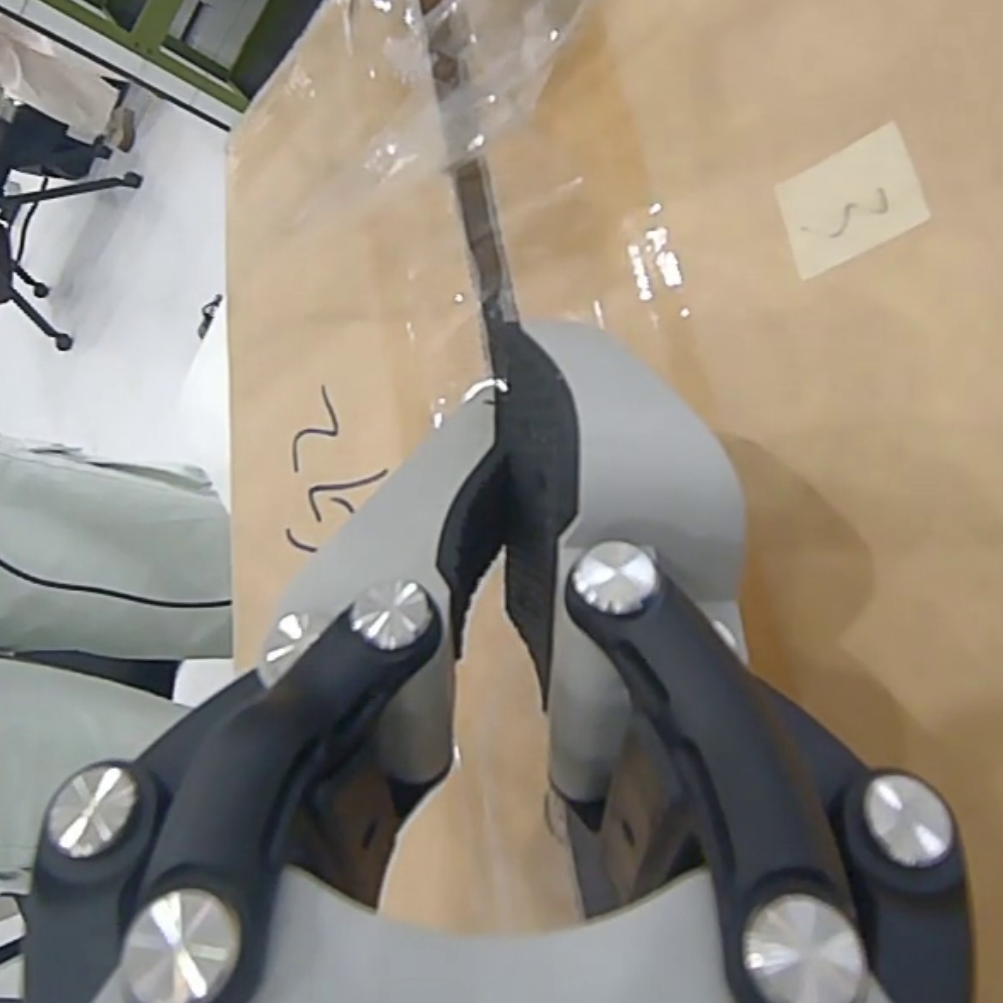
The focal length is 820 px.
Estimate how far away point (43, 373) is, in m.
2.711
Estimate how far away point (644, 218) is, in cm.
15.1
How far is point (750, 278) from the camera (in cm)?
13.3
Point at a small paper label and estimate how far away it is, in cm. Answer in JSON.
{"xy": [863, 194], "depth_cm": 12.3}
